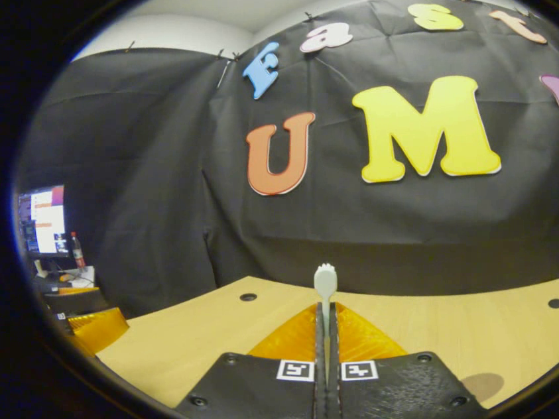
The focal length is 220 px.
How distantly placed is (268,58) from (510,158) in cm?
114.9

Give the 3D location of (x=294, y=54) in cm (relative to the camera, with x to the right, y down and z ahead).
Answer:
(0.8, -80.3, 73.4)

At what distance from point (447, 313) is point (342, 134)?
0.61 m

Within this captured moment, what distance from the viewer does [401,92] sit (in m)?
0.45

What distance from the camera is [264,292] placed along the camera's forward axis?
24.75 inches

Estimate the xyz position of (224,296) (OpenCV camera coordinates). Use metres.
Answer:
(-0.194, 0.311, 0.628)

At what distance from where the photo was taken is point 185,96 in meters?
0.99

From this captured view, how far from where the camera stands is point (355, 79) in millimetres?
550

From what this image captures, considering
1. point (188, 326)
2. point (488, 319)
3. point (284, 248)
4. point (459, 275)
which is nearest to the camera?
point (488, 319)

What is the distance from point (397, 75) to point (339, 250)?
62.8 centimetres

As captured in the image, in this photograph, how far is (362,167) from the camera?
534mm

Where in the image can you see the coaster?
(482, 384)

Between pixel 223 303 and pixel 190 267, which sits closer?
pixel 223 303

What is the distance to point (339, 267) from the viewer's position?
1.805 feet

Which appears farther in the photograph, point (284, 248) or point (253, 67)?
point (253, 67)

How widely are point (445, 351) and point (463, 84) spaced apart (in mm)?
722

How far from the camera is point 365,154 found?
0.53m

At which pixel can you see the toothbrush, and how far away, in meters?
(325, 284), 0.136 meters

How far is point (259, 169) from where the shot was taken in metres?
0.78
